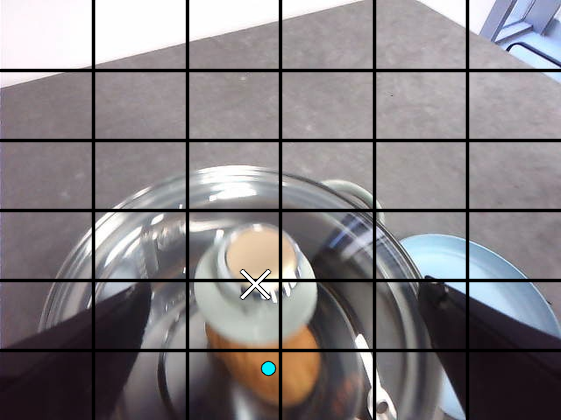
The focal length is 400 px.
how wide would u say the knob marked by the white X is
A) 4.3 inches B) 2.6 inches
B
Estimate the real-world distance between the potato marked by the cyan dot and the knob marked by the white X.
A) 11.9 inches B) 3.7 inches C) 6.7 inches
B
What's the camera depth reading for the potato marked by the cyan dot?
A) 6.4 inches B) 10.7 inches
B
